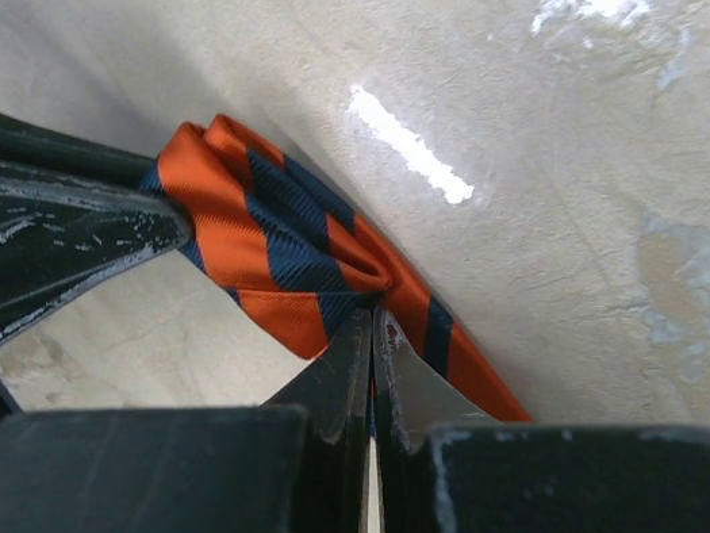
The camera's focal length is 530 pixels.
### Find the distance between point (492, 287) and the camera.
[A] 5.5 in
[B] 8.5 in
A

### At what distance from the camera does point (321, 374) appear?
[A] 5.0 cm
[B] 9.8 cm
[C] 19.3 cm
B

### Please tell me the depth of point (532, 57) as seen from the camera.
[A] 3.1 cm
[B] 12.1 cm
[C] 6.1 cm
B

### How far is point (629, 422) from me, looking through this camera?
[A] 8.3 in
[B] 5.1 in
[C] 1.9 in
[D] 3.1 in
B

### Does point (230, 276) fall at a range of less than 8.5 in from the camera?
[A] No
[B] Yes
B

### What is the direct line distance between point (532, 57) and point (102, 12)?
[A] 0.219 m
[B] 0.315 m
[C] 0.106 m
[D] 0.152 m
D

